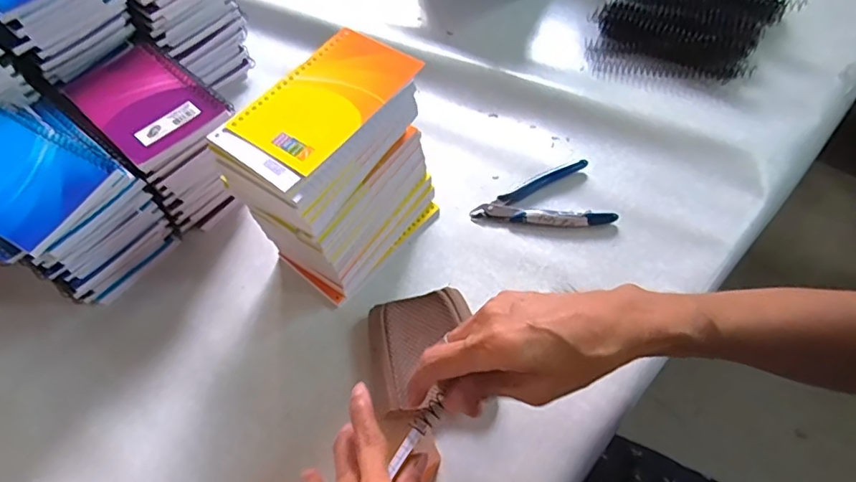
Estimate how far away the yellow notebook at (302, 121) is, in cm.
38.4
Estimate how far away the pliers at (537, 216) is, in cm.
48.8
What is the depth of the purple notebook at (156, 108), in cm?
45.8
